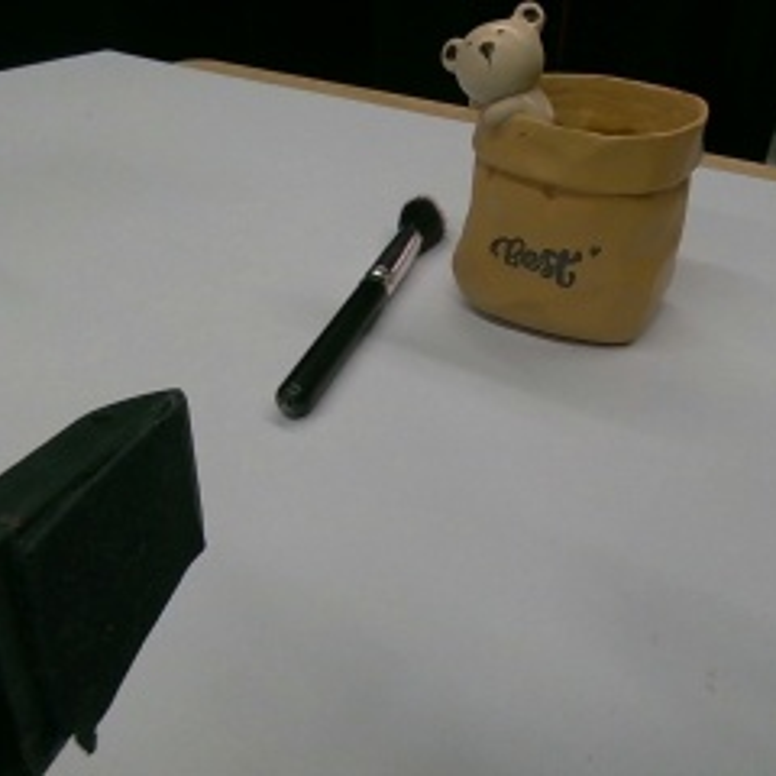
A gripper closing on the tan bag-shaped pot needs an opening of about 73 mm.
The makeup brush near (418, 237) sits 305 mm from the camera.
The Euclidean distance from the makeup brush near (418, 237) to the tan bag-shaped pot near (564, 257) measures 91 mm.
